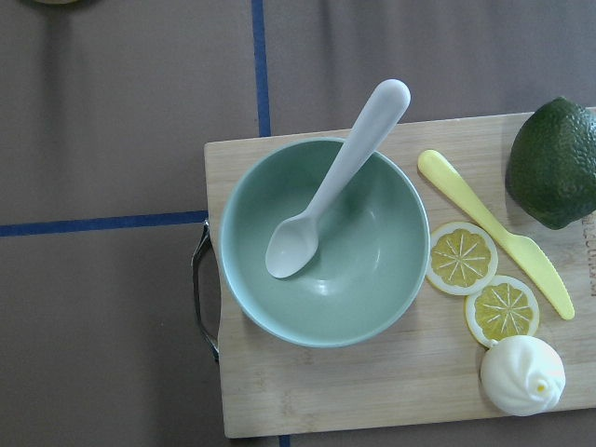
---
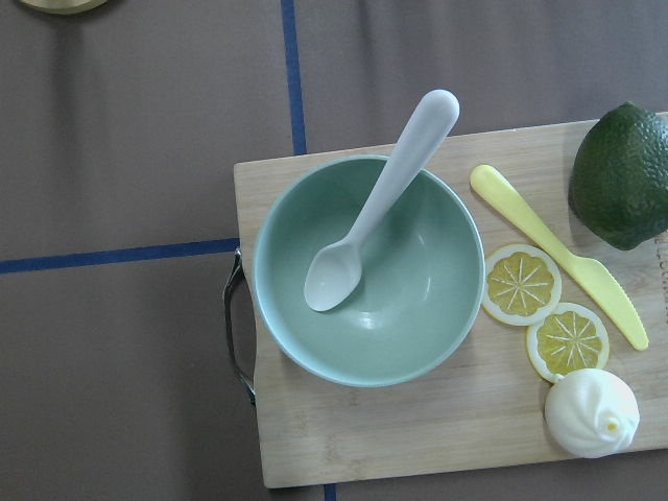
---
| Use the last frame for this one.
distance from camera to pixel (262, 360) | 35 centimeters. |
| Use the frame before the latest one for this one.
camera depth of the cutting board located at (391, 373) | 34 centimeters. |
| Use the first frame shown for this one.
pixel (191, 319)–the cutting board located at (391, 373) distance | 17 centimeters. |
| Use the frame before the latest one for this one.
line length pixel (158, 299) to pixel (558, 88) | 38 centimeters. |
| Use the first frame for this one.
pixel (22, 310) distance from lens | 37 centimeters. |
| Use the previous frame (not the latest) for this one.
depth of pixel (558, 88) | 37 centimeters. |
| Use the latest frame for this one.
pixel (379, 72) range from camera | 38 centimeters. |
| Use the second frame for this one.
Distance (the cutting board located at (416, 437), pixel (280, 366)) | 11 centimeters. |
